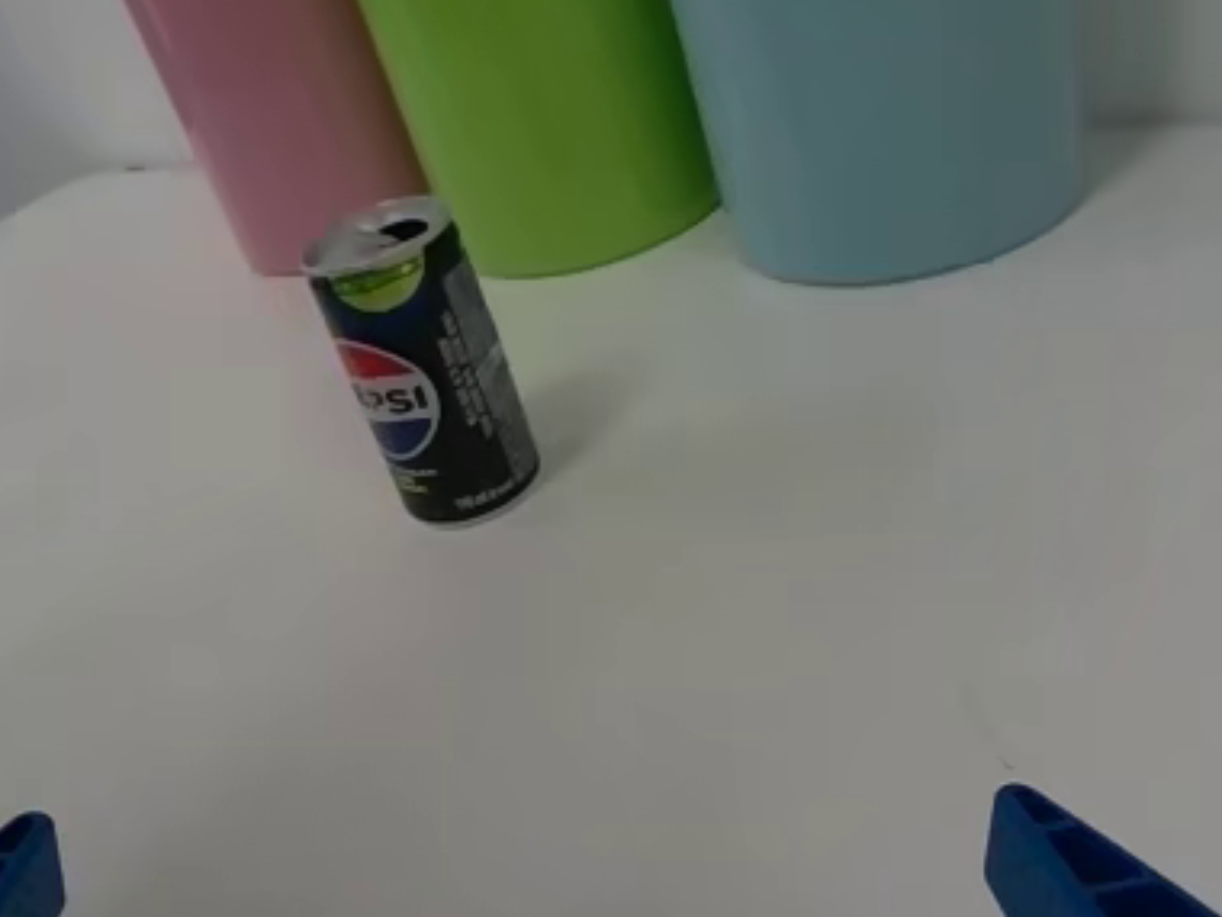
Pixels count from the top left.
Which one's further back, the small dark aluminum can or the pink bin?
the pink bin

